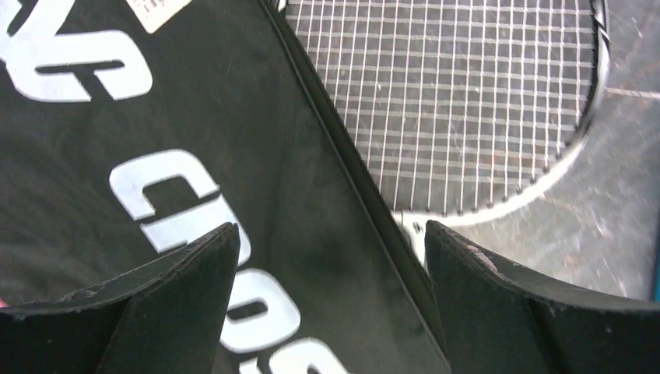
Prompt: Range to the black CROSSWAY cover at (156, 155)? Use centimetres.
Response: 19.4

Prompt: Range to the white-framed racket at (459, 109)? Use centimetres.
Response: 21.5

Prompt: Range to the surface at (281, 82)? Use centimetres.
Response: 19.3

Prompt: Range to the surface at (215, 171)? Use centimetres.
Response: 19.3

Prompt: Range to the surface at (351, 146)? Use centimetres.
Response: 19.4

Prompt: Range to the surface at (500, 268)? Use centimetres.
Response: 9.2

